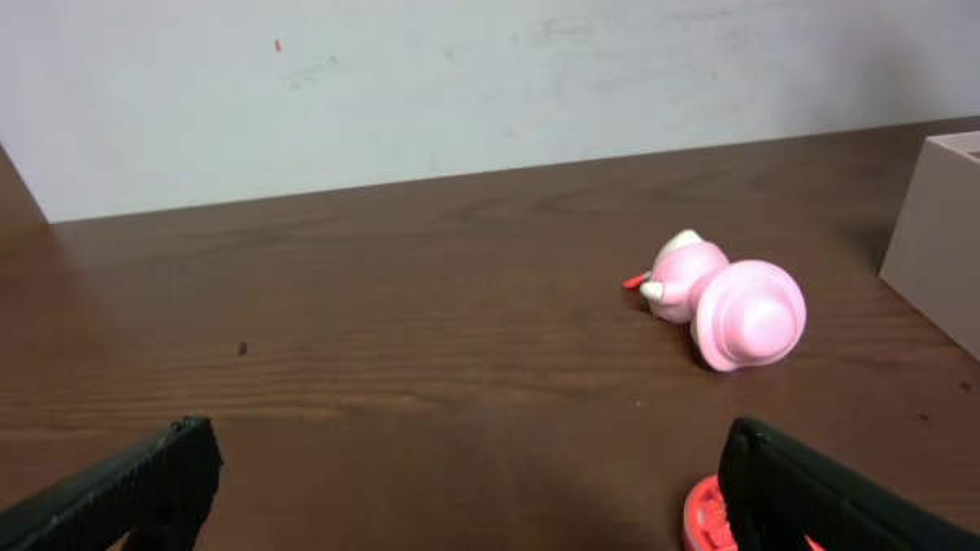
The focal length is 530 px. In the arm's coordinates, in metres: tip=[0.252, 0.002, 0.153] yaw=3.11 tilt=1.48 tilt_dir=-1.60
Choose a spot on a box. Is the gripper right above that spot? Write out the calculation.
Box: pixel (931, 267)
Going straight down, the gripper lands: below the picture
Offset right in the picture ≈ 0.277 m
Offset up in the picture ≈ 0.208 m
Picture right, in the arm's axes = (cos(yaw), sin(yaw)) = (cos(3.11), sin(3.11)) = (-1.000, 0.032)
Picture up, in the arm's axes = (-sin(yaw), cos(yaw)) = (-0.032, -1.000)
Move = offset right × picture right + offset up × picture up = 0.277 × (-1.000, 0.032) + 0.208 × (-0.032, -1.000) = (-0.284, -0.199) m
New position = tip + move = (0.252, 0.002) + (-0.284, -0.199) = (-0.032, -0.197) m
Distance to move = √((-0.284)² + (-0.199)²) = 0.347 m
Lined up (within 0.02 m)? 0.347 ≥ 0.02, so no
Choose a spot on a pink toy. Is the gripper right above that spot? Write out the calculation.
Pink toy: pixel (738, 300)
Going straight down, the gripper lands: below the picture
Offset right in the picture ≈ 0.144 m
Offset up in the picture ≈ 0.176 m
Picture right, in the arm's axes = (cos(yaw), sin(yaw)) = (cos(3.11), sin(3.11)) = (-1.000, 0.032)
Picture up, in the arm's axes = (-sin(yaw), cos(yaw)) = (-0.032, -1.000)
Move = offset right × picture right + offset up × picture up = 0.144 × (-1.000, 0.032) + 0.176 × (-0.032, -1.000) = (-0.150, -0.171) m
New position = tip + move = (0.252, 0.002) + (-0.150, -0.171) = (0.102, -0.169) m
Distance to move = √((-0.150)² + (-0.171)²) = 0.227 m
Lined up (within 0.02 m)? 0.227 ≥ 0.02, so no
